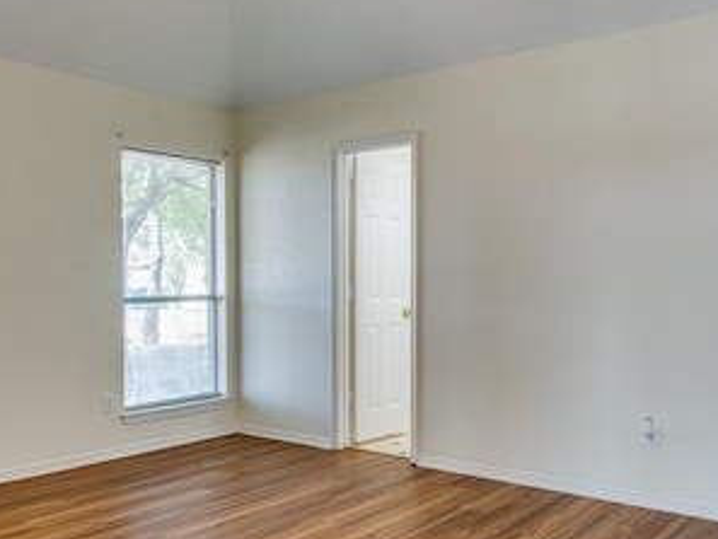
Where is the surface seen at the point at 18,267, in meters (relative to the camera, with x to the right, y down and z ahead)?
(-2.01, -0.01, 4.32)

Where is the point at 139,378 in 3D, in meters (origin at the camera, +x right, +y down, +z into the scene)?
(-1.52, 0.75, 5.02)

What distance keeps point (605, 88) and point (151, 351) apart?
3382 mm

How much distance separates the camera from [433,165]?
4.55m

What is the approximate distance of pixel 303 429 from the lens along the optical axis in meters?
5.23

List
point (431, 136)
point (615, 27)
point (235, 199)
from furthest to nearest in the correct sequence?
point (235, 199) → point (431, 136) → point (615, 27)

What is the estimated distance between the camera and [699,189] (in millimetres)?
3595

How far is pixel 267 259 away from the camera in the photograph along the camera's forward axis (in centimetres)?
544

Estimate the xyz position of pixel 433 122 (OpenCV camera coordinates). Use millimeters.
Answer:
(465, -910, 4553)

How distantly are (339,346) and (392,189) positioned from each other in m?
1.28

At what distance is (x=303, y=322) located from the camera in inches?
206

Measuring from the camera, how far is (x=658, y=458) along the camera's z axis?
146 inches

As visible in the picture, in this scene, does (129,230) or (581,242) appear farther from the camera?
(129,230)

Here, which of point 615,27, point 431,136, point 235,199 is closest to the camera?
point 615,27

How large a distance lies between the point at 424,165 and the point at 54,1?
2289mm

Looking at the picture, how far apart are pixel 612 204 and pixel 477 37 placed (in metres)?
1.22

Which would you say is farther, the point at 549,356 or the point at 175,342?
the point at 175,342

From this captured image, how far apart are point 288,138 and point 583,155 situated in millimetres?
2199

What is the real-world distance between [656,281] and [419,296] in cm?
144

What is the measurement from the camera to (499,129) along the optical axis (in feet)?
14.1

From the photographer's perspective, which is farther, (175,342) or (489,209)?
(175,342)

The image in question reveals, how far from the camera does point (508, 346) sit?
13.9ft

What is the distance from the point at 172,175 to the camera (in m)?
5.27
